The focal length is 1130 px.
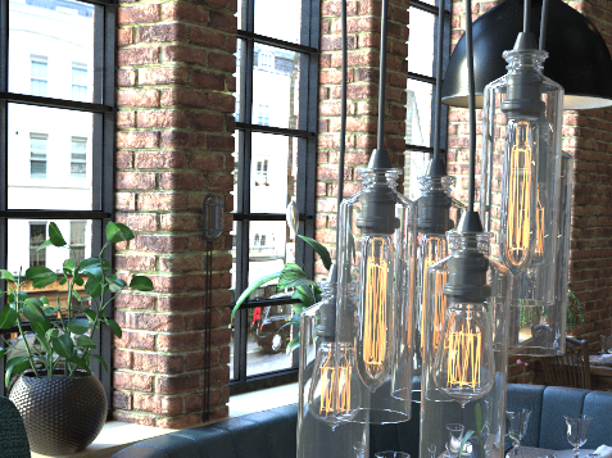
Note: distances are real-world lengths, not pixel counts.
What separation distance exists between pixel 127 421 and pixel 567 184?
269 centimetres

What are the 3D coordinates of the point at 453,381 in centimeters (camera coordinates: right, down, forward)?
(13, 14, 100)

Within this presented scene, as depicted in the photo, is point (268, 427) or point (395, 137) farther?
point (395, 137)

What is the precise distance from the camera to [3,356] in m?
3.24

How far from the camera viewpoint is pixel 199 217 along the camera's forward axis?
367cm

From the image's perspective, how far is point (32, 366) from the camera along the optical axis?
10.5 feet

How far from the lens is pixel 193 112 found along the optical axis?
11.9ft

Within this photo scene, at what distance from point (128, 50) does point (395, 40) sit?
1441mm

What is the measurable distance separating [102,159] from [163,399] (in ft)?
2.64

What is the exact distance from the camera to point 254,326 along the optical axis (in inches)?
175

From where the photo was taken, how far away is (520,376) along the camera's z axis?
6031 mm

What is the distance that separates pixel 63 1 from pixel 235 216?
1.09 m

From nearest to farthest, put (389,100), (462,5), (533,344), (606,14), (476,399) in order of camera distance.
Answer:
(476,399)
(533,344)
(389,100)
(462,5)
(606,14)

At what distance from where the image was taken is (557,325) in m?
1.21

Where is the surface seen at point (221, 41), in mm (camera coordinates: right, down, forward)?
(-278, -609, 3738)

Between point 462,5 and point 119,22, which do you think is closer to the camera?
point 119,22

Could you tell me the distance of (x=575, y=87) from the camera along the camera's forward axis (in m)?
3.15

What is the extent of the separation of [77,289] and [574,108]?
5.48 feet

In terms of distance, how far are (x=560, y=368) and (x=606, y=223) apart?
1.59 meters

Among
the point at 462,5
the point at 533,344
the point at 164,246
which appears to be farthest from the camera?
the point at 462,5

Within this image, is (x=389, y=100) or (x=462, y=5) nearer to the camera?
(x=389, y=100)

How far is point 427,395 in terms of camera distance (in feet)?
3.33

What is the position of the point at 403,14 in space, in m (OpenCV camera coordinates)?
(0.40, -0.89, 4.78)
